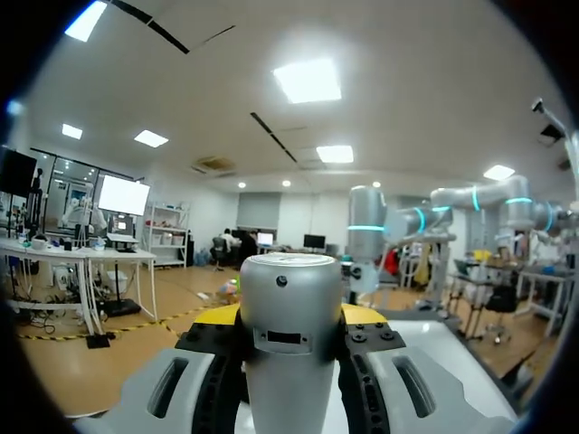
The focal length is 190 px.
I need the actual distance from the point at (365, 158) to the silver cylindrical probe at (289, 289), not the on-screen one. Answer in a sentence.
The actual distance between the point at (365, 158) and the silver cylindrical probe at (289, 289) is close to 371 cm.
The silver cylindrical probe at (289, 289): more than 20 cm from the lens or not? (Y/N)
N
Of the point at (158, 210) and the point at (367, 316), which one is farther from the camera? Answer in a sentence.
In terms of distance to the camera, between the point at (367, 316) and the point at (158, 210) the larger belongs to the point at (158, 210).
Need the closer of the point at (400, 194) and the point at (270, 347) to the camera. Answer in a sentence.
For the point at (400, 194) versus the point at (270, 347), closer to the camera is the point at (270, 347).
